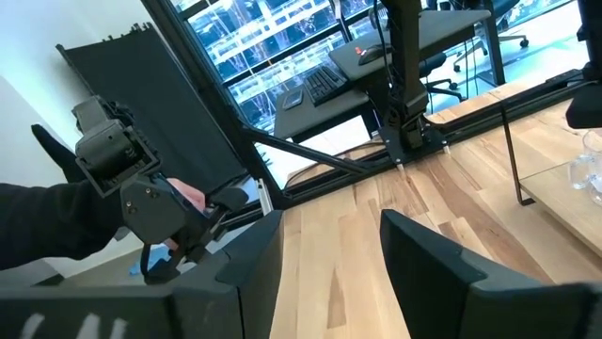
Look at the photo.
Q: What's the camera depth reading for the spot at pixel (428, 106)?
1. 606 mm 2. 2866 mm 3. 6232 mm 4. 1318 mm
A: 2. 2866 mm
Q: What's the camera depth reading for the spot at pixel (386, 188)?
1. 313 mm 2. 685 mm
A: 2. 685 mm
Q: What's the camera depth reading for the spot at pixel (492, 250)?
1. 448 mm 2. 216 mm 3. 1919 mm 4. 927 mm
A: 1. 448 mm
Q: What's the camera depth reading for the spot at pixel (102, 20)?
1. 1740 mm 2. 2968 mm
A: 2. 2968 mm
